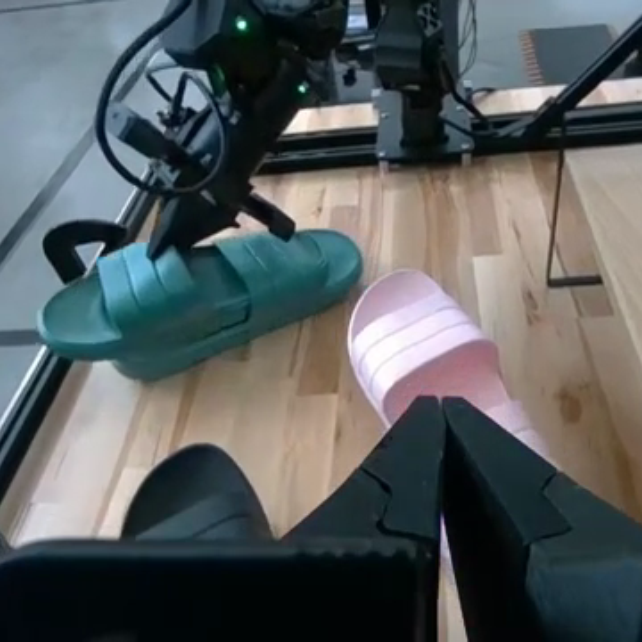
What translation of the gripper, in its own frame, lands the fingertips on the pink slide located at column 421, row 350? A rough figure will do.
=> Right 1cm, down 10cm and forward 29cm.
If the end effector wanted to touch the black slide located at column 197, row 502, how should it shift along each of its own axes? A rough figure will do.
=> Left 14cm, down 17cm and forward 20cm.
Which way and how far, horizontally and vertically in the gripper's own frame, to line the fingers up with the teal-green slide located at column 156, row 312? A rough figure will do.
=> Left 22cm and down 10cm.
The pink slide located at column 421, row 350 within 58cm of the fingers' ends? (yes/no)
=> Yes.
